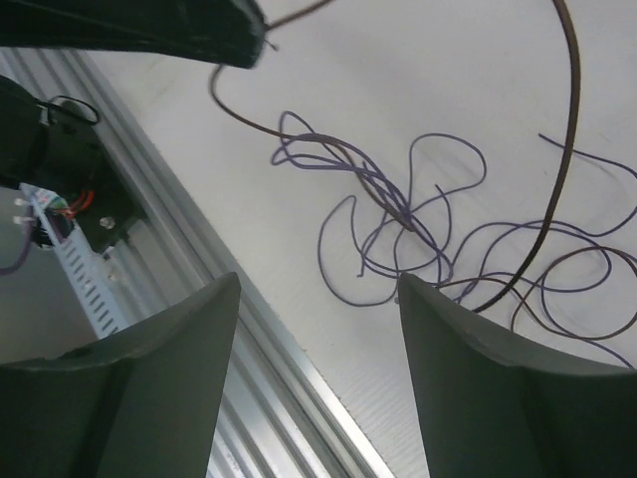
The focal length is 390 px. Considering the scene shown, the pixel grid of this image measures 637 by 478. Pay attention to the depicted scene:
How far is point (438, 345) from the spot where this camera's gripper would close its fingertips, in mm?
58

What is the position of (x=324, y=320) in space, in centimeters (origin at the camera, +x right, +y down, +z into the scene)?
(0.2, 6.6, 31.7)

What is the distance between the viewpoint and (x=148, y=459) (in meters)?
0.077

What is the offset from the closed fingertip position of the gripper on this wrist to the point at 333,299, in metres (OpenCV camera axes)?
(0.010, 0.032, 0.168)

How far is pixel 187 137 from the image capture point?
39.8 cm

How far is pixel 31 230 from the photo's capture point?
45.2 cm

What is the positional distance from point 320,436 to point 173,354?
0.824 feet

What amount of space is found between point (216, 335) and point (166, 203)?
0.304 meters

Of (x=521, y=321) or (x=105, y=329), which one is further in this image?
(x=105, y=329)

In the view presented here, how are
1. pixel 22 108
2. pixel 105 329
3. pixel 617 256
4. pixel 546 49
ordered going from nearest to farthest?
pixel 617 256 → pixel 546 49 → pixel 22 108 → pixel 105 329

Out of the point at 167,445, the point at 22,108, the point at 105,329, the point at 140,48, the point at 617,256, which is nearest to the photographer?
the point at 167,445

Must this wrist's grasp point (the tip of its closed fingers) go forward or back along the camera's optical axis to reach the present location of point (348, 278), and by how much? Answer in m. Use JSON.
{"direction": "forward", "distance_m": 0.167}

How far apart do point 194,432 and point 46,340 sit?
42.0cm

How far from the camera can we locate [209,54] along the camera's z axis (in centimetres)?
11.2

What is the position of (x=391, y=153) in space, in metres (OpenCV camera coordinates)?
(0.057, -0.070, 0.324)

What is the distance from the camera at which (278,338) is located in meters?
0.327

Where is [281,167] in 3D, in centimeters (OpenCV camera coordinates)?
(-3.8, -6.5, 35.6)

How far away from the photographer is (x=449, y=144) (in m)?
0.310

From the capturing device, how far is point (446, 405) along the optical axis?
0.096m

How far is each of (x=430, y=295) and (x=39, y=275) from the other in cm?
48.1

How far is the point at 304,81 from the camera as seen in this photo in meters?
0.365

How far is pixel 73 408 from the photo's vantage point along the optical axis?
5.2 cm

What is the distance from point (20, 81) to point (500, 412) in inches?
25.74

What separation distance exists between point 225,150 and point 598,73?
0.314m

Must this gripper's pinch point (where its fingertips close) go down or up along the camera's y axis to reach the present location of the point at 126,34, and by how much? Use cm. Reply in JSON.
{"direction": "up", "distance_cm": 7.1}

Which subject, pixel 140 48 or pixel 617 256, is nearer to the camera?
pixel 140 48

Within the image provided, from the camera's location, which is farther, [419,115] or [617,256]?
[419,115]
